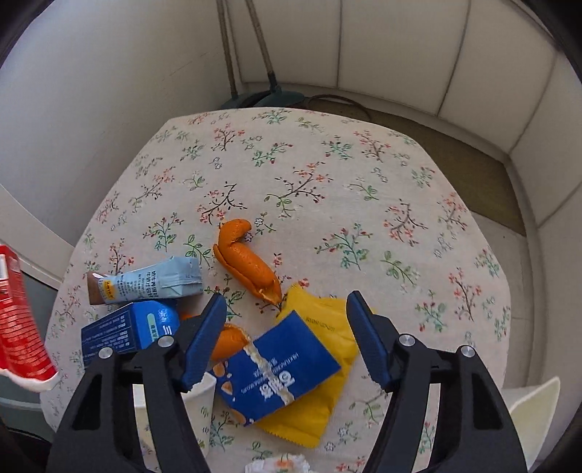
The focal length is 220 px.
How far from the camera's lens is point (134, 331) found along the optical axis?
13.4 cm

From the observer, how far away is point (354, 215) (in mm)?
223

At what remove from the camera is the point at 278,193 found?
23.7 cm

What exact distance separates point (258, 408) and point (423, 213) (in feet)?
0.837

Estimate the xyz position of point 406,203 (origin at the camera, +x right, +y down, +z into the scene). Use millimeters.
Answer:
(139, -42, 231)

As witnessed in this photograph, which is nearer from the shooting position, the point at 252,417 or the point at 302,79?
the point at 252,417

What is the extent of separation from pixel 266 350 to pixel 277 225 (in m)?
0.121

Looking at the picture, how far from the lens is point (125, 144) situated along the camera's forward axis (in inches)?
15.58

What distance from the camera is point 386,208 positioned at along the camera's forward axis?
22.7 centimetres

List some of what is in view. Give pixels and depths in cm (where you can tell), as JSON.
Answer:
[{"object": "yellow packet", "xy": [336, 385], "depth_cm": 14.2}, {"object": "dark blue carton", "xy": [127, 331], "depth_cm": 13.5}, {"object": "orange peel", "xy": [247, 262], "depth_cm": 18.4}, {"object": "paper cup", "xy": [196, 400], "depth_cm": 11.8}, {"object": "white bin", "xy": [535, 408]}, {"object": "blue snack box", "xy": [280, 368], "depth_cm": 13.8}]

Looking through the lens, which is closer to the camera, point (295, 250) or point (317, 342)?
point (317, 342)

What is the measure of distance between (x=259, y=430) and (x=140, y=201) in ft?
0.987

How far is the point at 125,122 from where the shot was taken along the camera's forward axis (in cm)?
37.0

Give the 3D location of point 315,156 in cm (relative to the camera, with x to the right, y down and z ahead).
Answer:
(3.5, -10.2, 25.7)

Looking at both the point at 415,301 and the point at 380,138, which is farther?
the point at 380,138

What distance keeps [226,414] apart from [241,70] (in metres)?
1.015

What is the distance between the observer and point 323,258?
0.684ft

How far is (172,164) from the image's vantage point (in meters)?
0.280
